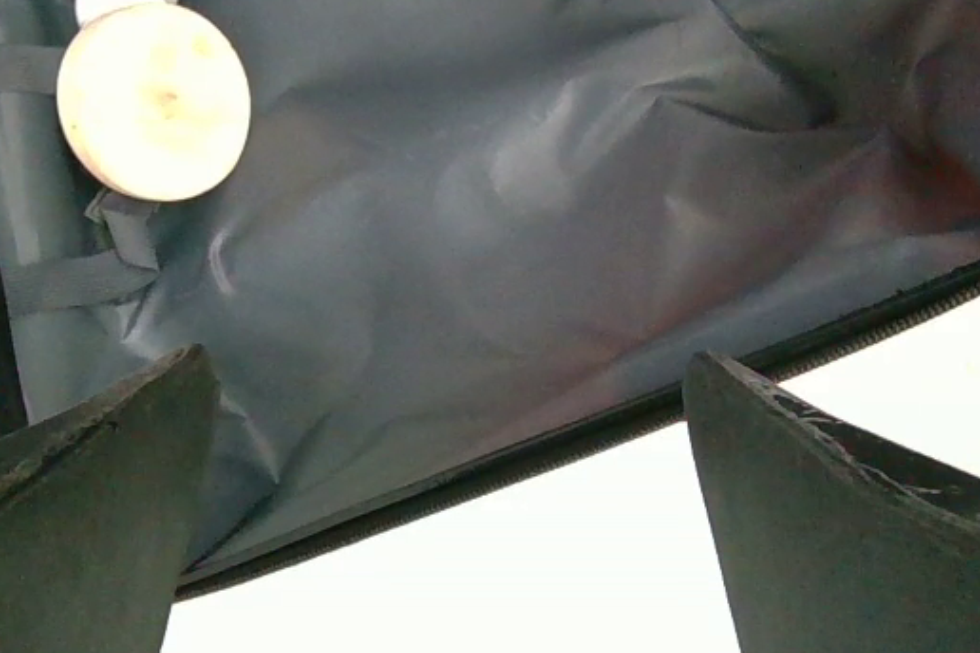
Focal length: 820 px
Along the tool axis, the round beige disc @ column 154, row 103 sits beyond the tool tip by 21 centimetres.
